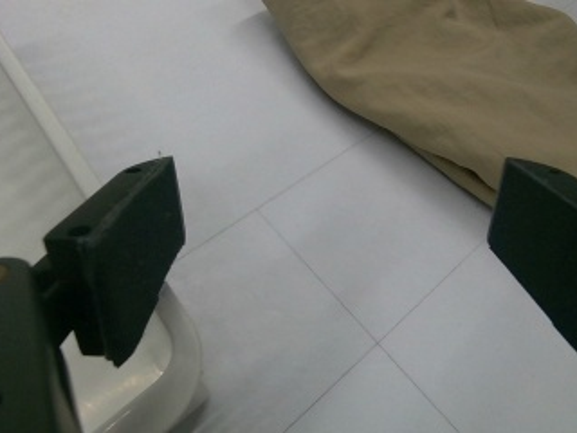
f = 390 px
### What's the range from the camera to the surface at (4,46)? Answer in a sentence.
Its depth is about 15.2 cm.

### The surface at (116,27) is how far from the camera? Tell me briefly.
29.0 cm, roughly.

### I want to know how far the surface at (556,240) is from the camera. Tell me briefly.
Estimated at 7.6 cm.

### Say the depth of the surface at (92,253). Answer in a sentence.
It's 6.9 cm away.

### How far is the surface at (302,82) from where the picture was taken? Tell me briefly.
About 26.7 cm from the camera.

### What's the camera's distance to the surface at (253,304)? Tell me briefly.
About 18.5 cm.

